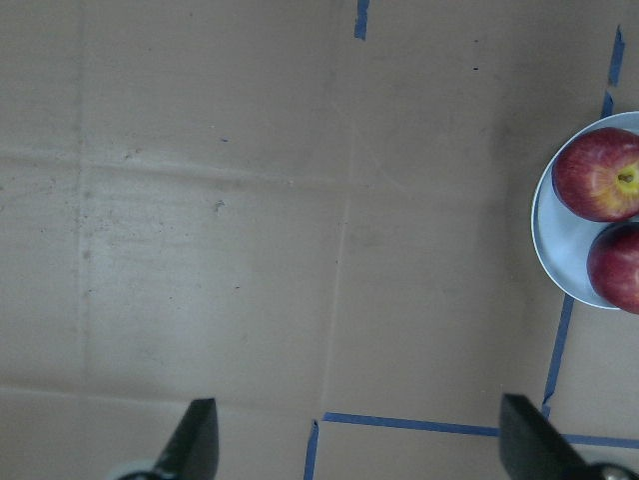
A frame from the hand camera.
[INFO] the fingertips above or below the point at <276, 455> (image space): above
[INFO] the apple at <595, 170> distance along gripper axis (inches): 8.9
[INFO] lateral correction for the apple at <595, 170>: right
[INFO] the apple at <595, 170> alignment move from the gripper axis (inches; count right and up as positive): 8.2, 3.5
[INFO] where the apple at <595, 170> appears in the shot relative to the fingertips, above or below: above
